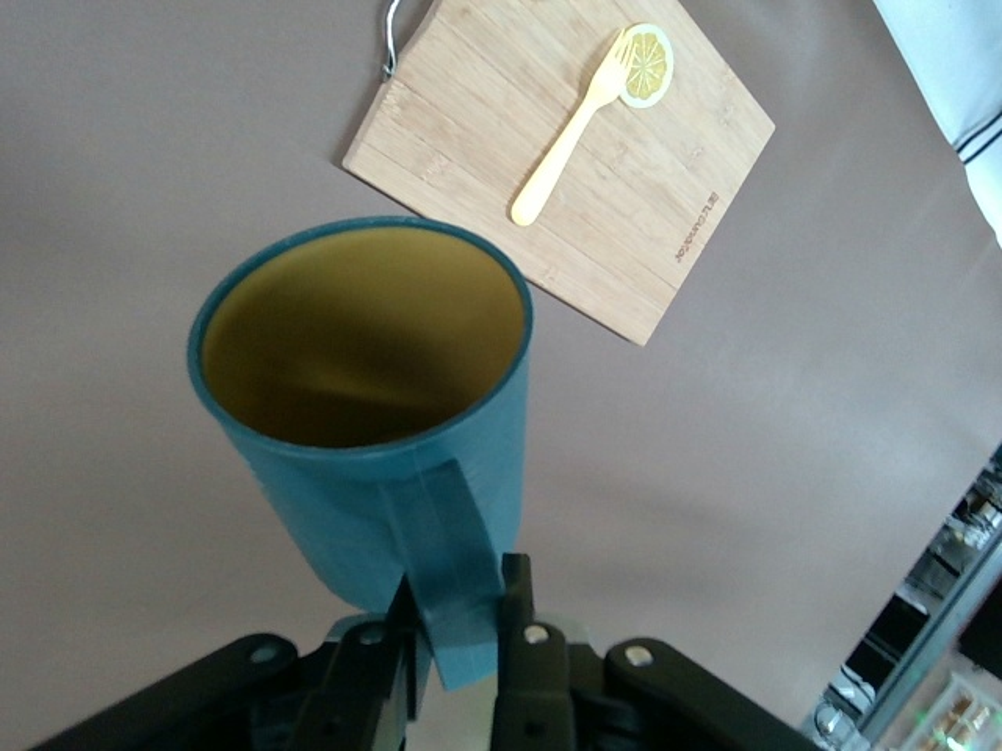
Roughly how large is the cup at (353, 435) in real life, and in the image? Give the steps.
Real size ≈ 10.2 cm
Opposite edges: (344, 600), (367, 218)
Size in pixels = √((367 − 344)² + (600 − 218)²) = 383 px
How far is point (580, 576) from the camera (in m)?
0.712
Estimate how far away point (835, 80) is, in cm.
59.2
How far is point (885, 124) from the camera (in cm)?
65.7
